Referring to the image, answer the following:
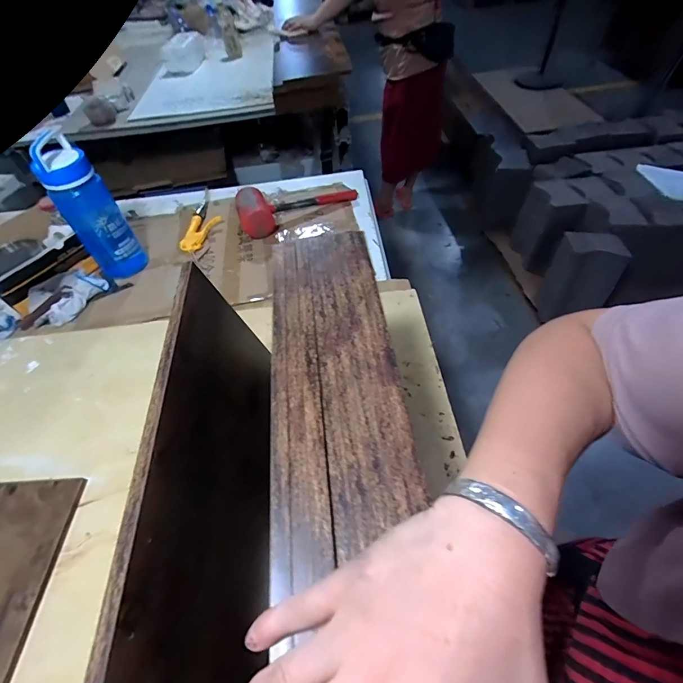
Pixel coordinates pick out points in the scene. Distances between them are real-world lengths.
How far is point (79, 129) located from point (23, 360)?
108.1 centimetres

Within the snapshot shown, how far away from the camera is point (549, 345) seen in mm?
299

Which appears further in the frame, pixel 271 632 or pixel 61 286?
pixel 61 286

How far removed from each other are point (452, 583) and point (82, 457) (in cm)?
63.7

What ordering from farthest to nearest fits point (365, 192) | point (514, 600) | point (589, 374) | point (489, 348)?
point (489, 348) → point (365, 192) → point (589, 374) → point (514, 600)

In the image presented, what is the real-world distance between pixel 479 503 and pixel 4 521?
661 mm

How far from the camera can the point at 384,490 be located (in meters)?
0.24

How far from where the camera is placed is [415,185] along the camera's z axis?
7.360 ft

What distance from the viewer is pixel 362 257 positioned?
14.94 inches

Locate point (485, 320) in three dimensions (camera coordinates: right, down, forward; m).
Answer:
(0.670, -0.098, 1.758)

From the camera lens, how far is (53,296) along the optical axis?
804mm

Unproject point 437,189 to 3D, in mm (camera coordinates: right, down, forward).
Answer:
(567, -899, 2226)

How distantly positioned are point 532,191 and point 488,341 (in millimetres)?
657

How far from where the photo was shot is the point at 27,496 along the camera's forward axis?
1.804 feet

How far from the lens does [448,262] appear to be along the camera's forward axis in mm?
1966

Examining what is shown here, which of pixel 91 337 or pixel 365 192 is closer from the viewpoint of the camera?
pixel 91 337

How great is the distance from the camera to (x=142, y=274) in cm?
86.9

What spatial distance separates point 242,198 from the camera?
0.91 meters

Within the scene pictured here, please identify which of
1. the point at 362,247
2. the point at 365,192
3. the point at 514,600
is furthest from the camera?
the point at 365,192

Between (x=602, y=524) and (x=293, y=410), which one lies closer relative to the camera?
(x=293, y=410)

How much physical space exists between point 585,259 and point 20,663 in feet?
5.58

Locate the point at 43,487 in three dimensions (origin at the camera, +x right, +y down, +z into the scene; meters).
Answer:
(-0.442, 0.216, 0.558)

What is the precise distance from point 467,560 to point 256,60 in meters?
2.00
